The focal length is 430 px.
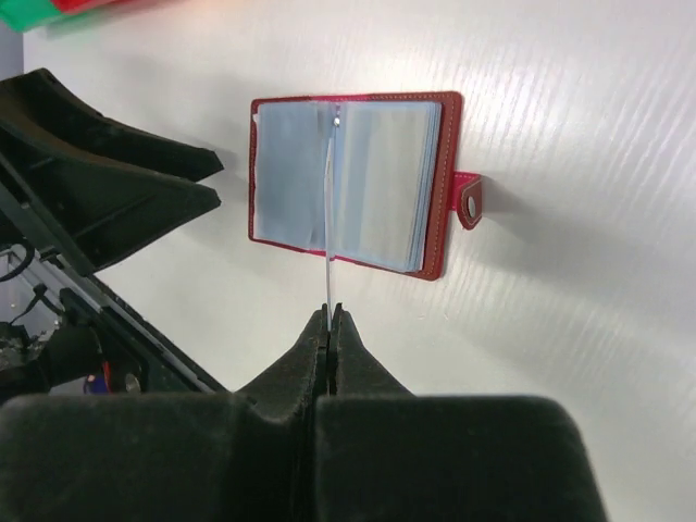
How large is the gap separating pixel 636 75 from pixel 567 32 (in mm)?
36

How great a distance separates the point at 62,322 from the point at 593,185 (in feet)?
2.007

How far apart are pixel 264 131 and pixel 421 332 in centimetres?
17.6

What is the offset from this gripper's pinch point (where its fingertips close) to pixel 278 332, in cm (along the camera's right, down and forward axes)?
(-5.0, 3.4, 18.4)

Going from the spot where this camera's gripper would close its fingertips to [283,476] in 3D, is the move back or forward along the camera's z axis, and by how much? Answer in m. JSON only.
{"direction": "back", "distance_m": 0.094}

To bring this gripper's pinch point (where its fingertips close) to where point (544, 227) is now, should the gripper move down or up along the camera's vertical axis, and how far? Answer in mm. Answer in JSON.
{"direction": "up", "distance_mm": 37}

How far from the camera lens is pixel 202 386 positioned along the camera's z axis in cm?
41.0

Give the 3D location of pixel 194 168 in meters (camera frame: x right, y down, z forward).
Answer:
(-0.110, -0.067, 0.298)

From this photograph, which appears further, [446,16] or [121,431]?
[446,16]

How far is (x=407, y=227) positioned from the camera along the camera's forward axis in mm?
244

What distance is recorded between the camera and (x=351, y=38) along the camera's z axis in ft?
0.836

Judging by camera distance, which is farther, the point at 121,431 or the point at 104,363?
the point at 104,363

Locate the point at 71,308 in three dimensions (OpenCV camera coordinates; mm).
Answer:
(-355, 57, 537)

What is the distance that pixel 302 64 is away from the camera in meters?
0.279

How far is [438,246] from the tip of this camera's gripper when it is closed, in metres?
0.109

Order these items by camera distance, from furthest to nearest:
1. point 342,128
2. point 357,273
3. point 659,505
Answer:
1. point 357,273
2. point 342,128
3. point 659,505

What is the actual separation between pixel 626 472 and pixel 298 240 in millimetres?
227

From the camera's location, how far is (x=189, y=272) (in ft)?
1.280

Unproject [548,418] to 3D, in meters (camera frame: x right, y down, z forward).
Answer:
(0.015, 0.012, 0.033)

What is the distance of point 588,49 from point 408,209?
112mm

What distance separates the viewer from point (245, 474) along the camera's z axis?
0.041 metres

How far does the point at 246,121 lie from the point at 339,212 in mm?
113

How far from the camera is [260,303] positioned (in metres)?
0.340

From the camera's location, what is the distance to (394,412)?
33 millimetres

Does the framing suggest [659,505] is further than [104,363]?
No

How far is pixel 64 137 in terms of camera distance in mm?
265

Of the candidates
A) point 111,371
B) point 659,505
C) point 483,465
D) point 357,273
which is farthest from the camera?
point 111,371
